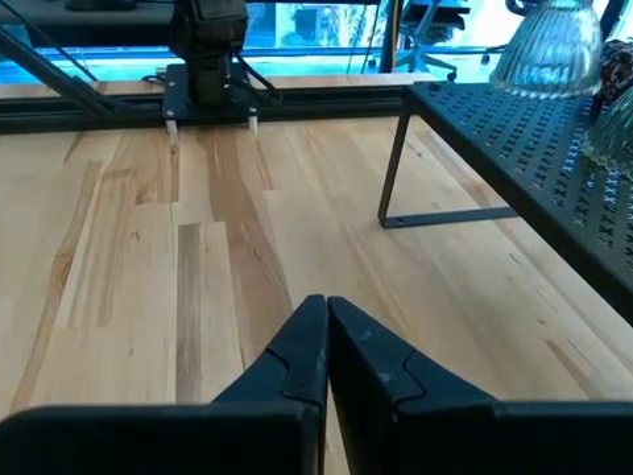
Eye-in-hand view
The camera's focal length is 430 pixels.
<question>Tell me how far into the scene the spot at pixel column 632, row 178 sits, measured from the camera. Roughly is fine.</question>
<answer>approx. 25 centimeters</answer>
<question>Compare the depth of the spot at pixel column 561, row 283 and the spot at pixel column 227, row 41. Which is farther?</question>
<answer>the spot at pixel column 227, row 41</answer>
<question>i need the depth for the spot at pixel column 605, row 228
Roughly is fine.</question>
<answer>approx. 21 centimeters</answer>
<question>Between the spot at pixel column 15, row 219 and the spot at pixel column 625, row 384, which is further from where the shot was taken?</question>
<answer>the spot at pixel column 15, row 219</answer>
